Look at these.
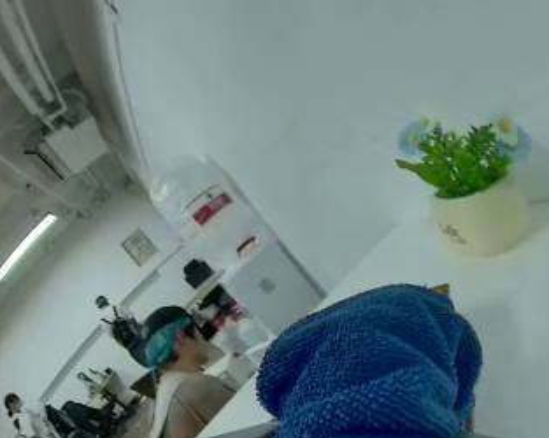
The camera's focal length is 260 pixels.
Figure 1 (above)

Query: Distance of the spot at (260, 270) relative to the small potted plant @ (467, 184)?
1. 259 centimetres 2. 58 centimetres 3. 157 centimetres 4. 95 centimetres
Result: 4. 95 centimetres
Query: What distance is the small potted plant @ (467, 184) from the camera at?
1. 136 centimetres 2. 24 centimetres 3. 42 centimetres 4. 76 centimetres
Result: 2. 24 centimetres
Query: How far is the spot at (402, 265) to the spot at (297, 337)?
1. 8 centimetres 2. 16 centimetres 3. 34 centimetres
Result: 3. 34 centimetres
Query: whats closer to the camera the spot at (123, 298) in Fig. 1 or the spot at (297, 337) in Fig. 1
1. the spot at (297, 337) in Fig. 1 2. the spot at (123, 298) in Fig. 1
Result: 1. the spot at (297, 337) in Fig. 1
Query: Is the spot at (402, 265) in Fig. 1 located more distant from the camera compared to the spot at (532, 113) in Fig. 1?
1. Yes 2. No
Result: 1. Yes
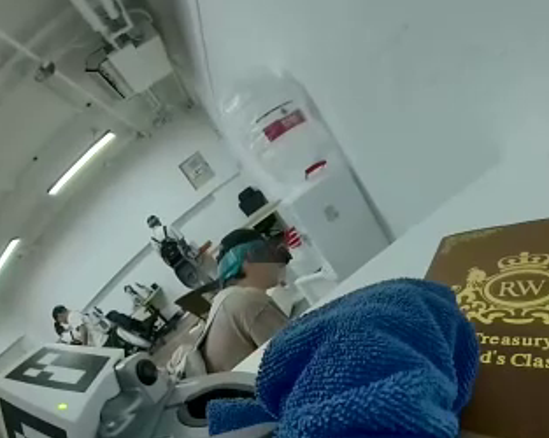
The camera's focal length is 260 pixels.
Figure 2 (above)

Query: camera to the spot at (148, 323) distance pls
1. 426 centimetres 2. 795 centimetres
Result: 1. 426 centimetres
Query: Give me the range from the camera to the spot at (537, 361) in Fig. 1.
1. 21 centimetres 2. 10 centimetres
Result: 2. 10 centimetres
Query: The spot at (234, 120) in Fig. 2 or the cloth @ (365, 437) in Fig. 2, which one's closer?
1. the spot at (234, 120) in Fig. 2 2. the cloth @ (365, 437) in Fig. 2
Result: 2. the cloth @ (365, 437) in Fig. 2
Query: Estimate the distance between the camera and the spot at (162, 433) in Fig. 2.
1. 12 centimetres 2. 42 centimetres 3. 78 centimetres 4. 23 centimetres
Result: 1. 12 centimetres
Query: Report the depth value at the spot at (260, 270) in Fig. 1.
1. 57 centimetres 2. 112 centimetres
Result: 2. 112 centimetres
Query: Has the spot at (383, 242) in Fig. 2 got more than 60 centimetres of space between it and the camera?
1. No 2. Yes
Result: 2. Yes
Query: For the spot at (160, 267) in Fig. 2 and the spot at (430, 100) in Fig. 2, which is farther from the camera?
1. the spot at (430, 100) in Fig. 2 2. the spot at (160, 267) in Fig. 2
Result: 2. the spot at (160, 267) in Fig. 2
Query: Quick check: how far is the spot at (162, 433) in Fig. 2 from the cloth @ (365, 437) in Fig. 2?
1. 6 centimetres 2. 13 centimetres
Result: 2. 13 centimetres
